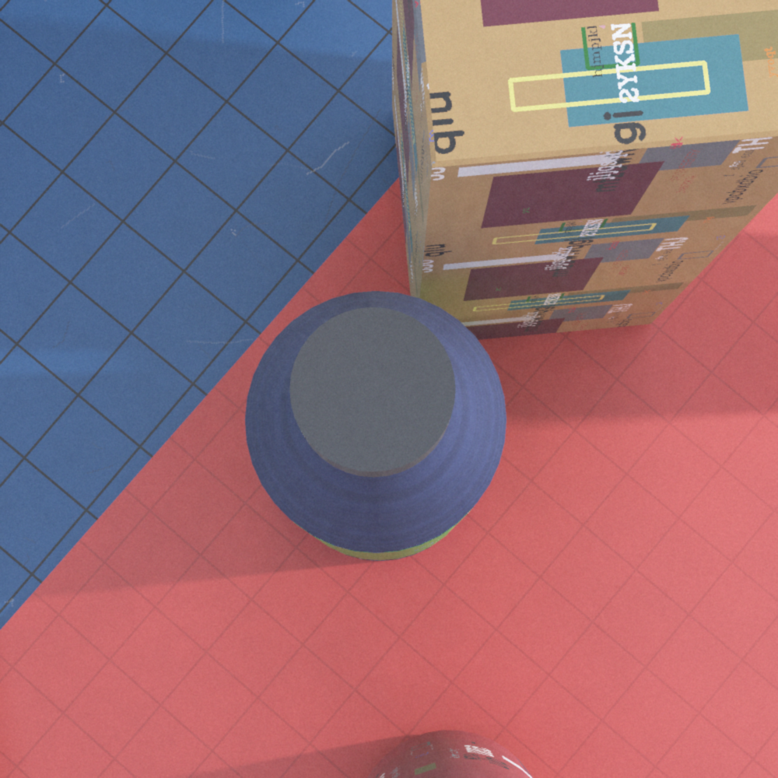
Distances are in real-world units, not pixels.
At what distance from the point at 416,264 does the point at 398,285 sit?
73mm

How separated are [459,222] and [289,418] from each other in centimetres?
5.1

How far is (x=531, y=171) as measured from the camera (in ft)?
0.844

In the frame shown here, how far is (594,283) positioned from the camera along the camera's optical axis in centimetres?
36.2

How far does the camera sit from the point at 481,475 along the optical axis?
1.017 ft

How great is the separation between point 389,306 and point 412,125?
38mm

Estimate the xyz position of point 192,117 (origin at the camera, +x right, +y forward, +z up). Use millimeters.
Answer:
(-58, 442, 81)

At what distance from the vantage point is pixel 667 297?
0.391m

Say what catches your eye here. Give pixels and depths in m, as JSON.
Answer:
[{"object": "bottle", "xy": [376, 423], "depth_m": 0.268}]

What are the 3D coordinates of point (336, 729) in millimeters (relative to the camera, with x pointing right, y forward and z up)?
(-15, 417, -95)

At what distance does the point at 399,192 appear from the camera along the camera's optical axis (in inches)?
17.21

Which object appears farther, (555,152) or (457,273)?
(457,273)

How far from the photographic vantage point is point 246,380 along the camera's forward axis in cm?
43.0

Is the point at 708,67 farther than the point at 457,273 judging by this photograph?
No

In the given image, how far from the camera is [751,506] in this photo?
42.5 centimetres

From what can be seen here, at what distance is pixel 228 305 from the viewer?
0.434 m

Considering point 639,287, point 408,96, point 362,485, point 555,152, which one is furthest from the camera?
point 639,287

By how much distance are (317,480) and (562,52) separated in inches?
3.82
